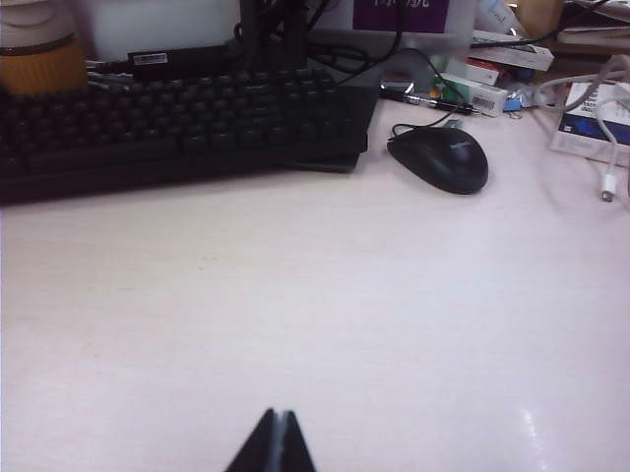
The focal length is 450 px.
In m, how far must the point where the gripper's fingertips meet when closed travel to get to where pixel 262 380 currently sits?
0.154

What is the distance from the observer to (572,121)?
0.467 m

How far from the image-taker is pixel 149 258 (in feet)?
1.049

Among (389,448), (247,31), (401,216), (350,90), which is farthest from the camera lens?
(350,90)

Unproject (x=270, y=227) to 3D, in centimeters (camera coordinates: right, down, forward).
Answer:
(-4.2, -0.8, 35.1)

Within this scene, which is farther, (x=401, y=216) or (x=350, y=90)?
(x=350, y=90)

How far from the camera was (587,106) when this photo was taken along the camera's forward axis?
1.639ft

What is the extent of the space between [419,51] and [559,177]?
0.244 meters

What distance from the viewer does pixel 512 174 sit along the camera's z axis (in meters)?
0.423

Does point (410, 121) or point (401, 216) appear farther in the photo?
point (410, 121)

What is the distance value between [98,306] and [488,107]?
0.463 meters

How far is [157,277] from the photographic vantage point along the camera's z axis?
30.4 cm

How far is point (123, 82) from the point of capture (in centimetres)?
55.0

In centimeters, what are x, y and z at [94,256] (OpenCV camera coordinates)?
(-16.3, 1.4, 32.1)

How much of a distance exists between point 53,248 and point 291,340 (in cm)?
19.7

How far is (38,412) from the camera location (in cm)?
22.3

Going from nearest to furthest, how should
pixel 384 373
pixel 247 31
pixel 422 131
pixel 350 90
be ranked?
pixel 384 373 < pixel 422 131 < pixel 247 31 < pixel 350 90

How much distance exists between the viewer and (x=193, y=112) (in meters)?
0.414

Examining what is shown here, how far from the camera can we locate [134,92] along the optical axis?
434 mm

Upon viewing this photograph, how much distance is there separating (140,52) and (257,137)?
0.865ft

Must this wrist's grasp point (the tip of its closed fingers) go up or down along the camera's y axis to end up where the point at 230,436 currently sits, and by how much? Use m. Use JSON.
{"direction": "down", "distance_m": 0.058}

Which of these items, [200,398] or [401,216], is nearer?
[200,398]

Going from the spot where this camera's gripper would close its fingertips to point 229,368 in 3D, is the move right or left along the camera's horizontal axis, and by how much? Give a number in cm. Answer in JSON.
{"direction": "left", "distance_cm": 4.2}

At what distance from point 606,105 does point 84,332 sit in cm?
55.5

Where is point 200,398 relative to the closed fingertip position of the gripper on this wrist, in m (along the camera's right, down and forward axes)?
(-0.054, 0.046, 0.137)

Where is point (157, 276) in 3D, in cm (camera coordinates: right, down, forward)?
(-11.3, 2.7, 30.5)

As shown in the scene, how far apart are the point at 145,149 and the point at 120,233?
75mm
